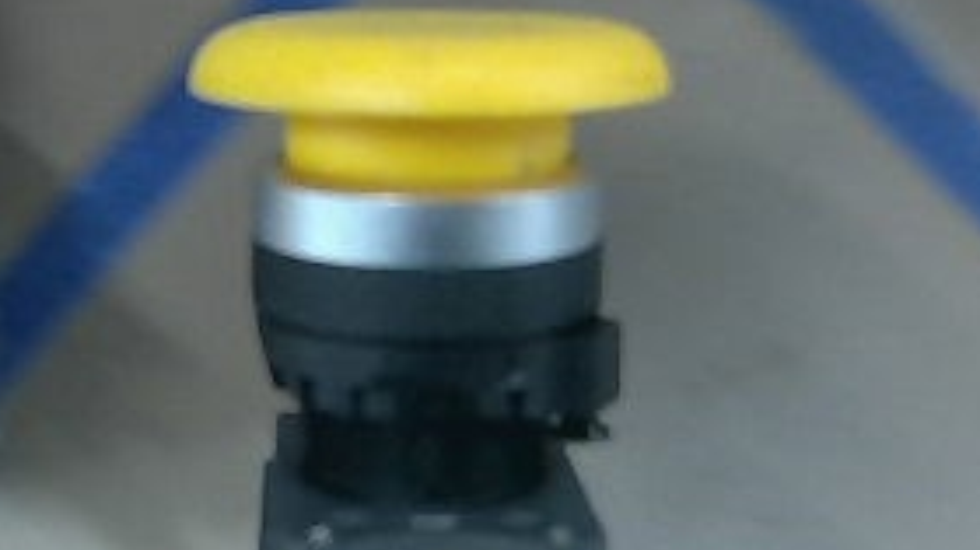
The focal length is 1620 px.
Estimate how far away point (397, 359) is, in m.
0.130
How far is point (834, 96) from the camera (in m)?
0.217
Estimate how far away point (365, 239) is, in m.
0.129
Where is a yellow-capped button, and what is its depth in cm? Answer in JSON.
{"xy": [397, 99], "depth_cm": 12.6}
